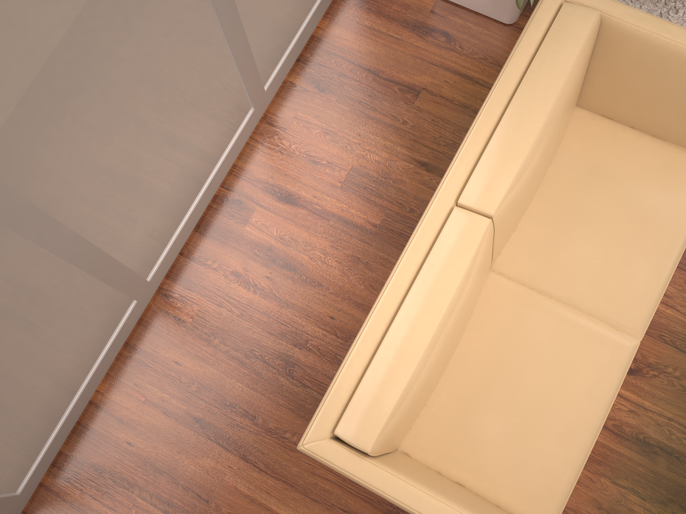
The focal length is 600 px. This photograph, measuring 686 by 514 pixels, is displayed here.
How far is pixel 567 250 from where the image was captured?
7.31 ft

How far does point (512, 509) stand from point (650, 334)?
1045 mm

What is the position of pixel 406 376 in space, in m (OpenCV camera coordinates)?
(0.18, 0.35, 1.72)

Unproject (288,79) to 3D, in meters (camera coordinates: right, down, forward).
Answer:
(-0.27, -0.86, 3.00)

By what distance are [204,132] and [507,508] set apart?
184cm

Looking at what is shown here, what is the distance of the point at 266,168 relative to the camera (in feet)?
9.41

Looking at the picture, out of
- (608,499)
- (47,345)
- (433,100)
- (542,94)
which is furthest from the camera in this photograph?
(433,100)

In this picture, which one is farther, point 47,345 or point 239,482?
point 239,482

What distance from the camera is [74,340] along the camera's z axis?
7.47 ft

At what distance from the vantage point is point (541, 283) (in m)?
2.21

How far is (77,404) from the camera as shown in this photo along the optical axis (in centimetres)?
250

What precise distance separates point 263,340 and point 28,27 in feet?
4.94

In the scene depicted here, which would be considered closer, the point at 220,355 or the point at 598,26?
the point at 598,26

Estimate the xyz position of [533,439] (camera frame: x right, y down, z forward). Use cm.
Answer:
(66, 63, 203)

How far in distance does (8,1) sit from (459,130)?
1.93 meters

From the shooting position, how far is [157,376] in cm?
261

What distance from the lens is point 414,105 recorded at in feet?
9.55

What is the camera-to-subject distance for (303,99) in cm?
296

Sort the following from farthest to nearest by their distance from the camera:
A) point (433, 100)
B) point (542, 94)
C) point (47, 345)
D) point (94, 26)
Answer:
point (433, 100)
point (47, 345)
point (542, 94)
point (94, 26)

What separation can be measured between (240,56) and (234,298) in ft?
3.31

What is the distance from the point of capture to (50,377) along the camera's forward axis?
7.32 ft

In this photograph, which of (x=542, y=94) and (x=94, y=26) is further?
(x=542, y=94)

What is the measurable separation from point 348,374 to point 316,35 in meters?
1.93
